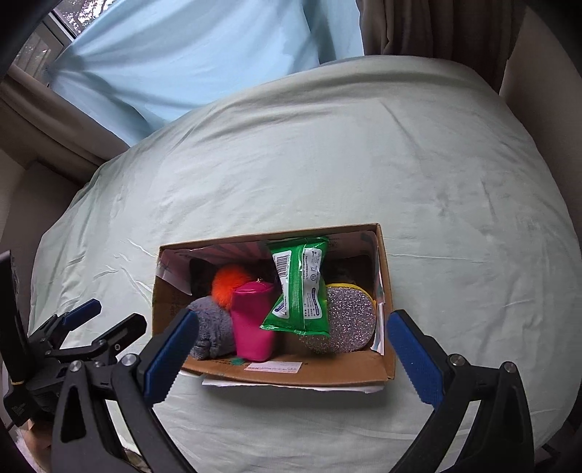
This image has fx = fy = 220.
How far is the spot at pixel x=140, y=100 from me, looking through this camera (cm)?
Approximately 65.0 cm
Which is at a greater distance from the camera, the spot at pixel x=456, y=202 or the spot at pixel x=196, y=159?
The spot at pixel x=196, y=159
Along the viewing direction, how far away is the spot at pixel x=209, y=332 (cm)?
Approximately 25.9 cm
What depth would a depth sensor at the camera report for the spot at pixel x=425, y=128 (cm)?
Approximately 33.0 cm
